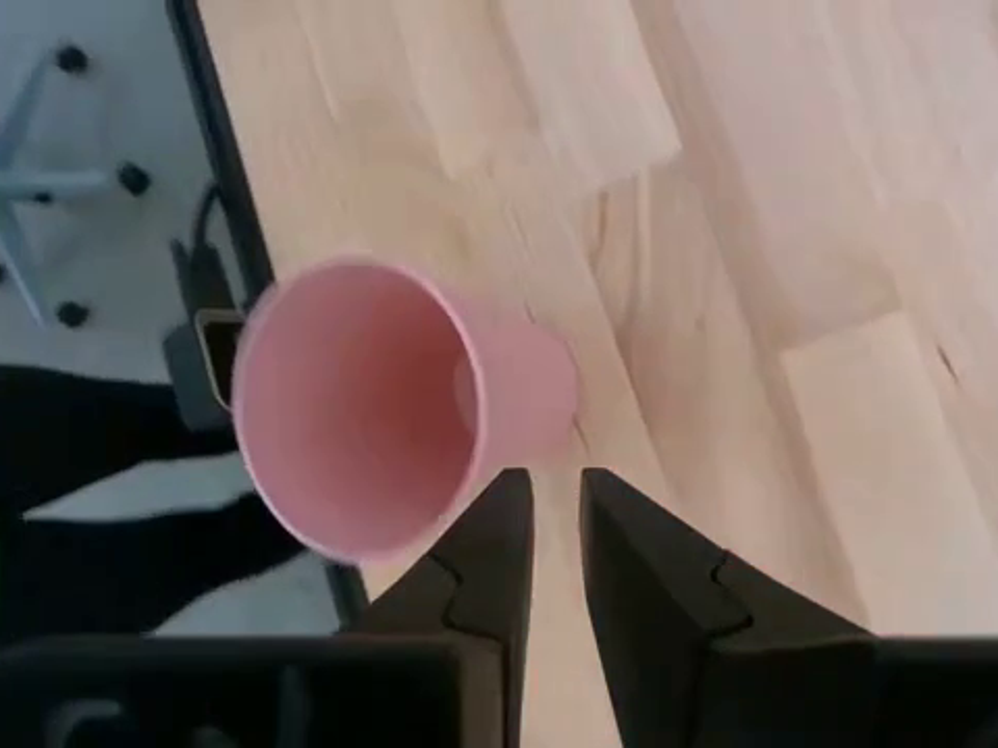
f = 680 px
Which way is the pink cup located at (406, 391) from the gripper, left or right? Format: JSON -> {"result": "left"}
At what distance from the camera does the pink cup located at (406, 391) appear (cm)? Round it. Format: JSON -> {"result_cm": 25}
